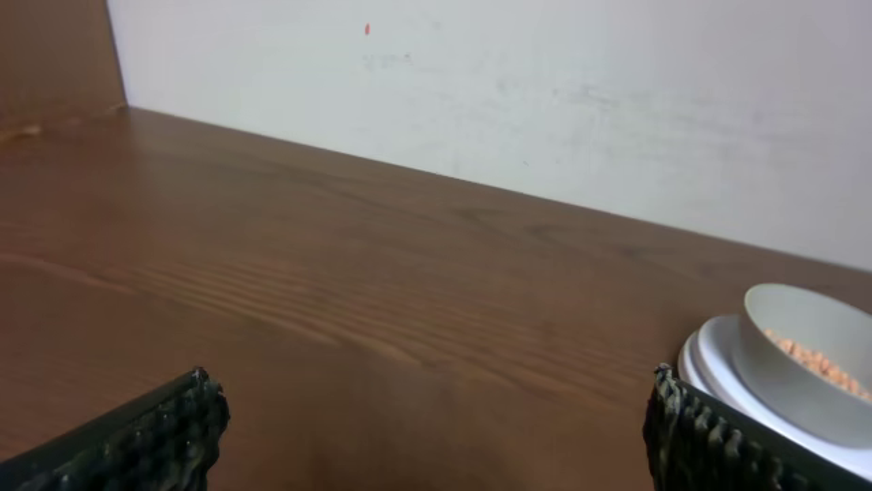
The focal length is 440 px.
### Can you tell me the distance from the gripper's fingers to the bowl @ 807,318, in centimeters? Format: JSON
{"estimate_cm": 37.0}

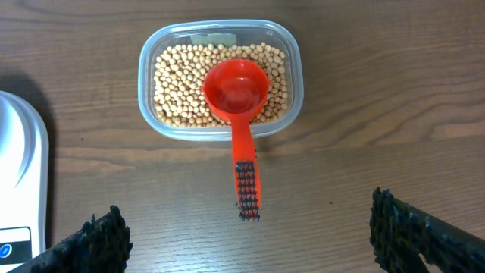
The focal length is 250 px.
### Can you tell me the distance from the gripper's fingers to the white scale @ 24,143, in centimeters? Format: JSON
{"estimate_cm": 29.3}

